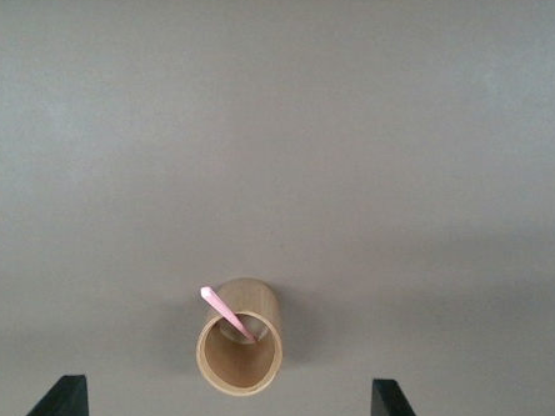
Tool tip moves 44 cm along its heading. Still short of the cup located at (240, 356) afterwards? no
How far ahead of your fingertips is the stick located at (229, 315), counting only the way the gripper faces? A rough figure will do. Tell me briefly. 26 cm in the pointing direction.
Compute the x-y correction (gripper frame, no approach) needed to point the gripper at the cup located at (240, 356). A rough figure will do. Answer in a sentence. To center the cup located at (240, 356) on the tool axis, the gripper moves 1 cm left and 14 cm down.
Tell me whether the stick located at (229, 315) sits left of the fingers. yes
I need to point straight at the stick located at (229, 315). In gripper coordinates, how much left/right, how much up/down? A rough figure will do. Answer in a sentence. Move the gripper 2 cm left and 6 cm down.
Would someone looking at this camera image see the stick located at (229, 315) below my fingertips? No.
